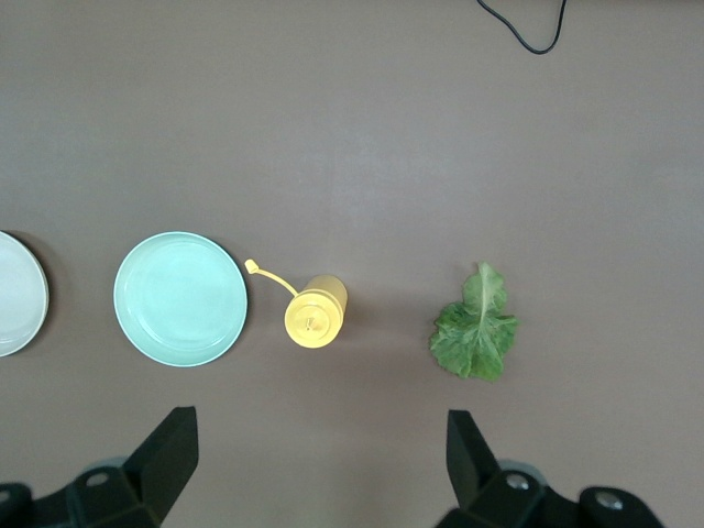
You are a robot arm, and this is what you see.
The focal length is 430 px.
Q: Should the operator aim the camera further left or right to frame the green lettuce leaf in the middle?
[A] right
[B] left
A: [A] right
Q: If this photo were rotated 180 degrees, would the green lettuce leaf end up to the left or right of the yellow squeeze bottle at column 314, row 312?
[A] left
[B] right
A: [A] left
